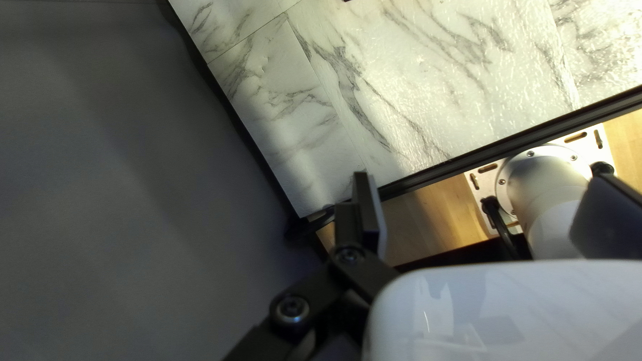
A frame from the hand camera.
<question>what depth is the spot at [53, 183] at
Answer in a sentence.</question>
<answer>The distance between the lens and the spot at [53, 183] is 35.7 cm.</answer>
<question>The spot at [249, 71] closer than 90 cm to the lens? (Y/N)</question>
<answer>Y</answer>
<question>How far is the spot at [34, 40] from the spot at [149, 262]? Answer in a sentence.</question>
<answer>The spot at [34, 40] and the spot at [149, 262] sit about 26.8 cm from each other.</answer>
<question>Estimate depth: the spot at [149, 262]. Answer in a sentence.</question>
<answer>Along the camera's viewing axis, the spot at [149, 262] is 41.7 cm out.</answer>
